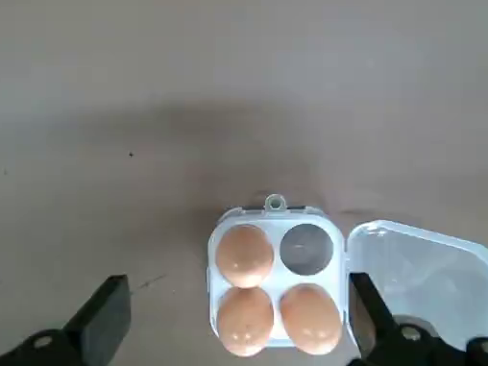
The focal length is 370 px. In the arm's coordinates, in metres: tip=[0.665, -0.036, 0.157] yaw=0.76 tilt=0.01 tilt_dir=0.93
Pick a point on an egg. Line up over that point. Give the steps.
Egg: pixel (245, 256)
Where the gripper would land: (250, 191)
Error right in the image: about -0.003 m
Error up in the image: about -0.033 m
Image right, in the arm's axes = (cos(yaw), sin(yaw)) = (cos(0.76), sin(0.76)) = (0.725, 0.689)
Image up, in the arm's axes = (-sin(yaw), cos(yaw)) = (-0.689, 0.725)
Move = error right * image right + error up * image up = -0.003 * (0.725, 0.689) + (-0.033) * (-0.689, 0.725) = (0.021, -0.026) m
Goal = tip + move = (0.665, -0.036) + (0.021, -0.026) = (0.686, -0.062) m
Distance to move = sqrt(0.021^2 + (-0.026)^2) = 0.033 m
Already lined up (within 0.02 m)? 0.033 >= 0.02, so no
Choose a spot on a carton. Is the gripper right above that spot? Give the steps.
Carton: pixel (277, 277)
Where the gripper would land: (250, 191)
Error right in the image: about 0.021 m
Error up in the image: about -0.061 m
Image right, in the arm's axes = (cos(yaw), sin(yaw)) = (cos(0.76), sin(0.76)) = (0.725, 0.689)
Image up, in the arm's axes = (-sin(yaw), cos(yaw)) = (-0.689, 0.725)
Move = error right * image right + error up * image up = 0.021 * (0.725, 0.689) + (-0.061) * (-0.689, 0.725) = (0.057, -0.030) m
Goal = tip + move = (0.665, -0.036) + (0.057, -0.030) = (0.722, -0.066) m
Distance to move = sqrt(0.057^2 + (-0.030)^2) = 0.064 m
Lined up (within 0.02 m)? 0.064 >= 0.02, so no
